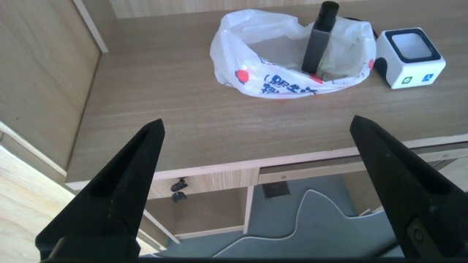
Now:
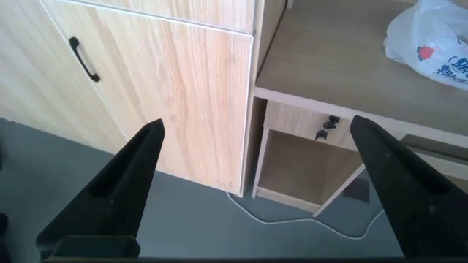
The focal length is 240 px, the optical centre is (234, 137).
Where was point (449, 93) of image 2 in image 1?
[284, 106]
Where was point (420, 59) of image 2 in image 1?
[242, 83]
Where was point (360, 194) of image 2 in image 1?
[280, 190]
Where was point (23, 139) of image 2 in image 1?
out of view
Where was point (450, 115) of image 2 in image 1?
[288, 134]
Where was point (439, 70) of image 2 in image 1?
[263, 89]
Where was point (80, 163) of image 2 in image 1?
out of view
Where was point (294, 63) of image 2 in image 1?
[114, 128]
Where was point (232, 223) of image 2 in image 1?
out of view
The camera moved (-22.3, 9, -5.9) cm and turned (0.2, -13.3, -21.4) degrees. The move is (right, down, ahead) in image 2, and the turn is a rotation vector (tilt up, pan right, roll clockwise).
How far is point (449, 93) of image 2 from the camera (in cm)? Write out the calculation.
Same point in image 1: (284, 106)
Lens distortion: small
With the camera's turn undone = (284, 106) rotated by (-0.2, 13.3, 21.4) degrees = (354, 137)
Shift in x = 354 − 449 = -95 px
Pixels from centre = 354 − 234 = 120 px
Depth = (focal length × move right − pixels from centre × move ahead) ÷ shift = (240 × (-22.3) − 120 × (-5.9)) ÷ (-95) = (-5352 − (-708)) ÷ (-95) = -4644 ÷ (-95) = 48.9 cm
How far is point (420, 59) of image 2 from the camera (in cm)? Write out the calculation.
Same point in image 1: (242, 83)
Lens distortion: small
With the camera's turn undone = (242, 83) rotated by (-0.2, 13.3, 21.4) degrees = (318, 99)
Shift in x = 318 − 420 = -102 px
Pixels from centre = 318 − 234 = 84 px
Depth = (focal length × move right − pixels from centre × move ahead) ÷ shift = (240 × (-22.3) − 84 × (-5.9)) ÷ (-102) = (-5352 − (-495.6)) ÷ (-102) = -4856.4 ÷ (-102) = 47.6 cm
